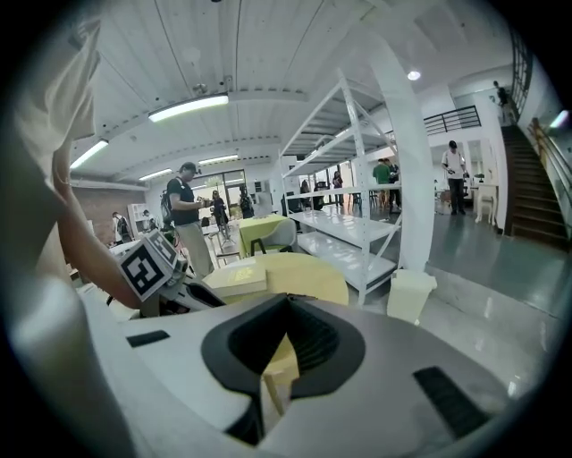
1. What is the distance between the camera and point x=395, y=213? Roughly is fine.
Approx. 3.1 metres
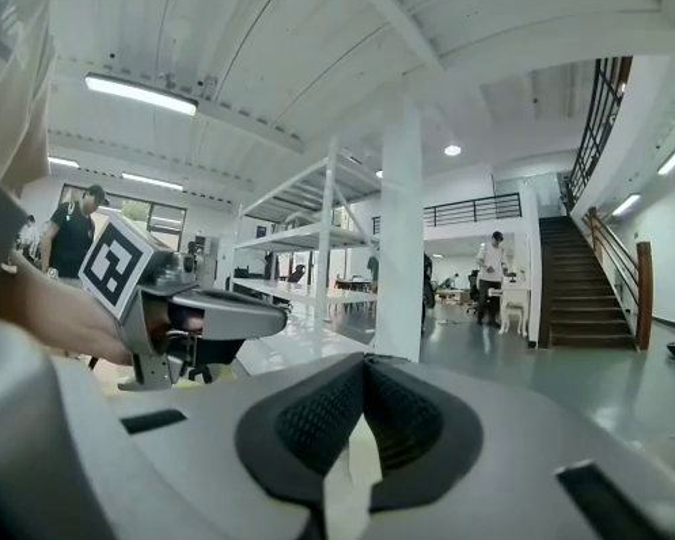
2. What is the distance between the camera and point x=250, y=365? Roughly is fine.
Approx. 2.0 metres
